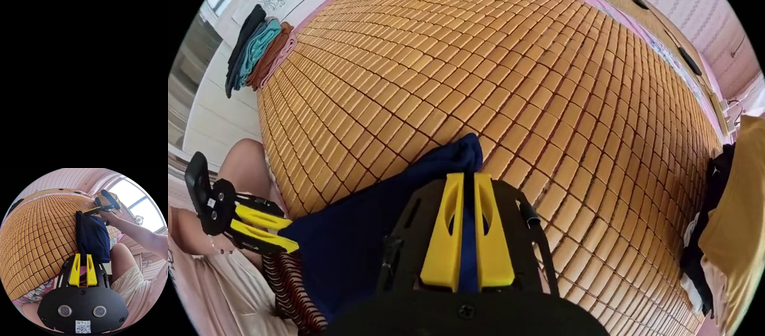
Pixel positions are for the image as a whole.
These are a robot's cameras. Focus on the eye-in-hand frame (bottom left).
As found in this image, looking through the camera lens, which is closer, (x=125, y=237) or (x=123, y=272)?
(x=123, y=272)

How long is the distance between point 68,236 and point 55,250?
0.087 meters

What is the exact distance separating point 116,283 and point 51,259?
356 mm

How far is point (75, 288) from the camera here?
49mm

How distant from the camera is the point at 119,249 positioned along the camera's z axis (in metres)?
0.357

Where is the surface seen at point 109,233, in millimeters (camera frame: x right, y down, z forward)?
(229, -180, 391)

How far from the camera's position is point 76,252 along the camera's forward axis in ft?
0.682

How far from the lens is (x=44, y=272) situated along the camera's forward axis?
0.438 feet

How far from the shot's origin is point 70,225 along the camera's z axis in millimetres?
238

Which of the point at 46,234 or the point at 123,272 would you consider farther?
the point at 123,272

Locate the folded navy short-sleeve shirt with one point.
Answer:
(93, 238)

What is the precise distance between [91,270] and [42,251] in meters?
0.190

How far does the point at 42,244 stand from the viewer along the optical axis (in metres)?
0.153

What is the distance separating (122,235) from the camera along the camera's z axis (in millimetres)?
630

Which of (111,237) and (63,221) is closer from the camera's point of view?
(63,221)

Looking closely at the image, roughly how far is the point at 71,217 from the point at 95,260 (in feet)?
1.051

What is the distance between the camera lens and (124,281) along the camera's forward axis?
200 mm

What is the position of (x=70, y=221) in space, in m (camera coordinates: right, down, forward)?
(-0.083, -0.195, 0.252)
